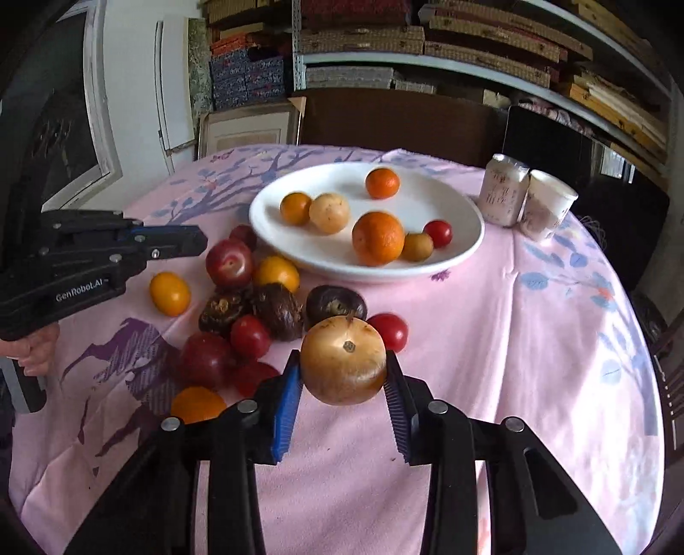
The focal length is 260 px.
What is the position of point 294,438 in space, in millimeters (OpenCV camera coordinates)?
(-29, 87, 137)

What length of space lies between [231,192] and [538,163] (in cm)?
102.9

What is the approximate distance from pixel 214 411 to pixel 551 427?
216mm

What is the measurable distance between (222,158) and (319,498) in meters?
0.665

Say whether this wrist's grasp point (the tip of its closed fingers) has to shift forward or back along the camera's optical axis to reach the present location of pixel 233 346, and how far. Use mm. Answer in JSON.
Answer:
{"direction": "forward", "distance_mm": 28}

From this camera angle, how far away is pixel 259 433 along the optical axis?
66mm

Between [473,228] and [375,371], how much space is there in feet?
0.708

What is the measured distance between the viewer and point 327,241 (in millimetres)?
267

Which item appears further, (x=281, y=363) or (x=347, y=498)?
(x=281, y=363)

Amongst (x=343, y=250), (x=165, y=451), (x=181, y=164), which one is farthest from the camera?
(x=181, y=164)

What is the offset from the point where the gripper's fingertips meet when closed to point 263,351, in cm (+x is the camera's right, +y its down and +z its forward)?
(-5.3, 0.3, 3.3)

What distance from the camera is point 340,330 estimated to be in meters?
0.110

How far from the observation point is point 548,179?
0.259 meters

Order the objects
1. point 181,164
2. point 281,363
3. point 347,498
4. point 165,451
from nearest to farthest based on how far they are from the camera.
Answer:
point 165,451 → point 347,498 → point 281,363 → point 181,164

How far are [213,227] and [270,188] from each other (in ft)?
0.284

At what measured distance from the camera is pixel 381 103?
881 mm

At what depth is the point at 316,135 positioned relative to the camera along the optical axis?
1.048 m

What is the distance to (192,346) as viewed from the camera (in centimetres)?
14.2

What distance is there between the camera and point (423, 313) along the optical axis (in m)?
0.205

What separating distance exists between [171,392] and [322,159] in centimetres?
46.5

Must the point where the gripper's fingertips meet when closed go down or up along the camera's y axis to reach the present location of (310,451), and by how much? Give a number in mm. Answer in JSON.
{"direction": "down", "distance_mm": 56}

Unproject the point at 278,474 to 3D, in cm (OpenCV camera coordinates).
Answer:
(-3.7, 10.4, 12.0)

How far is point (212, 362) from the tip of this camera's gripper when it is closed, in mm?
79

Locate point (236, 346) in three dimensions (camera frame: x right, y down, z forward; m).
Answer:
(-0.068, 0.036, 0.156)

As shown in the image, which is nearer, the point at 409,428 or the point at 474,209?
the point at 409,428

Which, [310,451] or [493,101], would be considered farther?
[493,101]

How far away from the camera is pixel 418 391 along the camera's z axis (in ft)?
0.274
